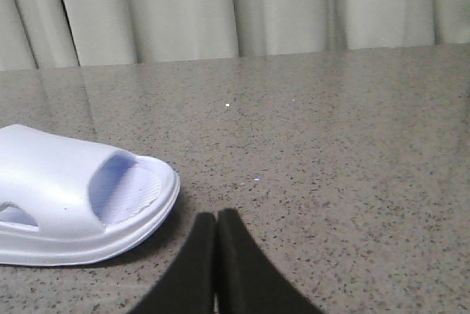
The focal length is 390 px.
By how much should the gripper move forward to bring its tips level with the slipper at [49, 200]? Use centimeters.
9.7
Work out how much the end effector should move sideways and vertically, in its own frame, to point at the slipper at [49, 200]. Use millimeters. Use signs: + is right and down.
-94, 42
